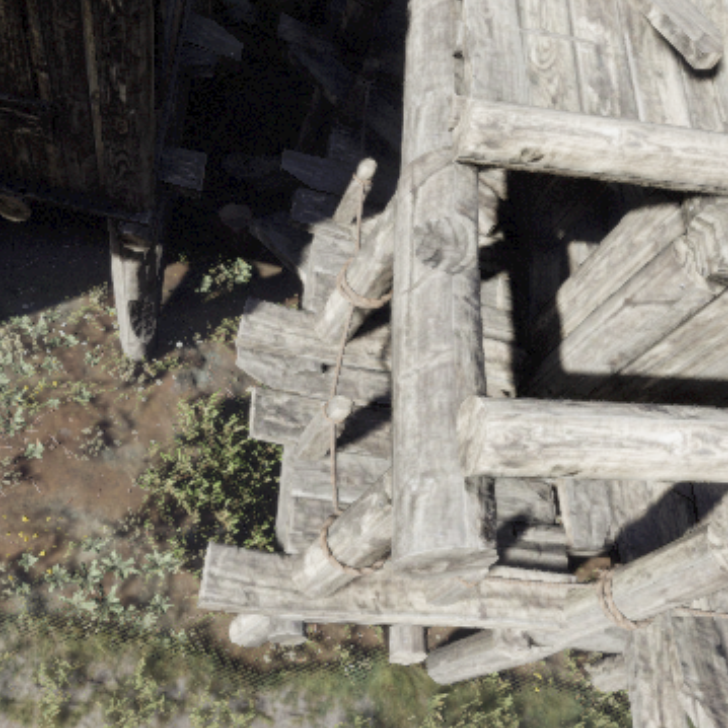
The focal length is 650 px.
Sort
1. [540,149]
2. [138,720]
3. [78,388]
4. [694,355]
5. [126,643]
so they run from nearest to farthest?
[540,149] → [694,355] → [138,720] → [126,643] → [78,388]

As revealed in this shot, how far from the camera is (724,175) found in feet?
15.1

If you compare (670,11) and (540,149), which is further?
(670,11)

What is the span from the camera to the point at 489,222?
753 centimetres

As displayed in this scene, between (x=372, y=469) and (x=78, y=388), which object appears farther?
(x=78, y=388)

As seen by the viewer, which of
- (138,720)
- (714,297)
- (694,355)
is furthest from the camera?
(138,720)

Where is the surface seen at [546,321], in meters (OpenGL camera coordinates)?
(1.91, 0.41, -6.68)

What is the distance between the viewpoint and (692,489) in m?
6.67

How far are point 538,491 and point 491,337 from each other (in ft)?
5.72

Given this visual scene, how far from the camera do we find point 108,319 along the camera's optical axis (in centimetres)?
861

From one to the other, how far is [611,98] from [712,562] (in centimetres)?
341

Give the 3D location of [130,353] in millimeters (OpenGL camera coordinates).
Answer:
(-2846, 77, -8278)

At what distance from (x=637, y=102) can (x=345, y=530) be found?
378cm

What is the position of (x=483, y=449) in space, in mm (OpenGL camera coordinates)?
(608, -438, -3185)

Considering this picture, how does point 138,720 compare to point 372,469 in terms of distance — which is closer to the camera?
point 372,469

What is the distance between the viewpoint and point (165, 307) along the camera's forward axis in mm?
8893

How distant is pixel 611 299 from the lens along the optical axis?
5.60 metres

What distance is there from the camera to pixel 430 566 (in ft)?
11.4

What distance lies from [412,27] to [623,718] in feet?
27.2

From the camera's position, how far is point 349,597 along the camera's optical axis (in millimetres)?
5170

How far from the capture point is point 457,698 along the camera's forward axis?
24.4ft

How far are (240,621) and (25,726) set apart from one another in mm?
2162

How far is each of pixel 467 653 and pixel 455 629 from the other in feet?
4.00
